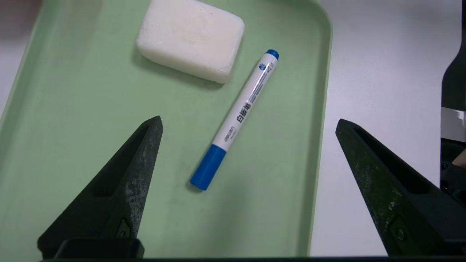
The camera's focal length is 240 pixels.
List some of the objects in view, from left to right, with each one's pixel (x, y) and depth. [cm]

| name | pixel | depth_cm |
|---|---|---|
| green tray | [82, 85] | 20.8 |
| white soap bar | [195, 38] | 19.8 |
| blue white marker | [204, 173] | 19.5 |

